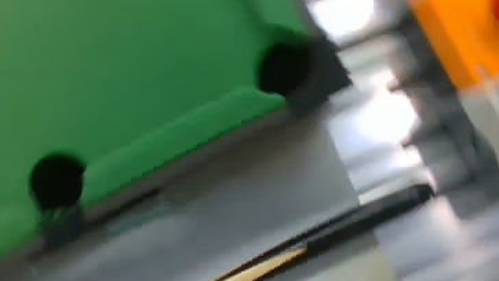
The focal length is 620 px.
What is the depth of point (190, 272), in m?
0.402
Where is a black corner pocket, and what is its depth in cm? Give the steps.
Location: (58, 171)
Edges: (57, 153), (57, 208)
Apparent size = 208 - 153 = 55 px
True size: about 3.2 cm
Distance = focal length * true size / apparent size = 620 * 3.2 / 55 = 36.1 cm
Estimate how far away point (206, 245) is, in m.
0.405
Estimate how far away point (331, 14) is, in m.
0.416
